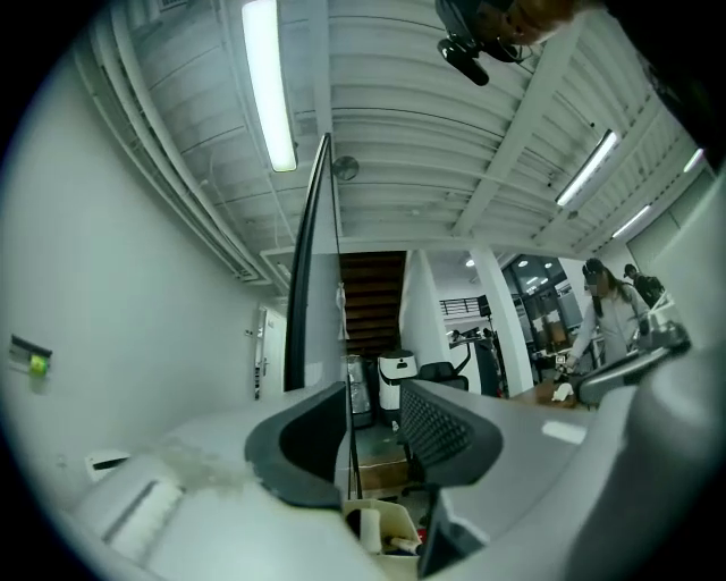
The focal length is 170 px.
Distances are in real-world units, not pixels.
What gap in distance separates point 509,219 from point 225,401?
4.812 m

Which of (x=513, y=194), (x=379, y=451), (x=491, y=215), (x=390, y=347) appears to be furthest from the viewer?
(x=390, y=347)

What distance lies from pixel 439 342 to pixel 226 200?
289.6 cm

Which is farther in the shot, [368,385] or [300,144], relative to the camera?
[368,385]

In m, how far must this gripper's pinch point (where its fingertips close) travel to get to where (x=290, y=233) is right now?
2.022

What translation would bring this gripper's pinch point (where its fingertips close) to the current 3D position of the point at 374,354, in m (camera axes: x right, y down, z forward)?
(0.167, 1.175, 3.178)

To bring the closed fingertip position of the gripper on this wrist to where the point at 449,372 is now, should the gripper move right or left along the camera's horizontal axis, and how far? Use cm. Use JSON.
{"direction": "right", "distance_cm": 71.7}

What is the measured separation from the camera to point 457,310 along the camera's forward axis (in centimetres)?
532.1

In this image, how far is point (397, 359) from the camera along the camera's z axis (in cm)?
232.2

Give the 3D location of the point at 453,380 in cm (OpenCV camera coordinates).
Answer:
(74.3, 75.2, 128.1)

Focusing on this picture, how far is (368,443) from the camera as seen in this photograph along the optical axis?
157.9 cm

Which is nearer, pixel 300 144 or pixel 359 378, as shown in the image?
pixel 300 144

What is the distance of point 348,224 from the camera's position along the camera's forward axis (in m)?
2.092

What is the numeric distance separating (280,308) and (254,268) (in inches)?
71.39

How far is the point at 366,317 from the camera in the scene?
310.8cm

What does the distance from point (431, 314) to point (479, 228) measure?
1.593 meters

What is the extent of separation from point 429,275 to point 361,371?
5.355ft

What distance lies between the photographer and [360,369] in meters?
2.337

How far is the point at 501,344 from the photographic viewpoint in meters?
1.760

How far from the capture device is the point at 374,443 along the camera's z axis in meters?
1.566

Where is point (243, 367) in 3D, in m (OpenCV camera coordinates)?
(-1.912, 1.159, 2.219)

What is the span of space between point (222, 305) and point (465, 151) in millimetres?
3385

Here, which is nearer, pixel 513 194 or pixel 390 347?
pixel 513 194

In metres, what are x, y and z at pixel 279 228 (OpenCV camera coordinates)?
(-1.115, -0.830, 2.001)

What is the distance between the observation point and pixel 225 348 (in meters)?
1.881

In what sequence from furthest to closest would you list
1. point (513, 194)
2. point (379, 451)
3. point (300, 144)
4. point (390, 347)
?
1. point (390, 347)
2. point (513, 194)
3. point (379, 451)
4. point (300, 144)

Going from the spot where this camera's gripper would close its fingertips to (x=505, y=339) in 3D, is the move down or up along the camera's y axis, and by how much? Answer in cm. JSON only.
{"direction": "down", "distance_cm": 51.7}
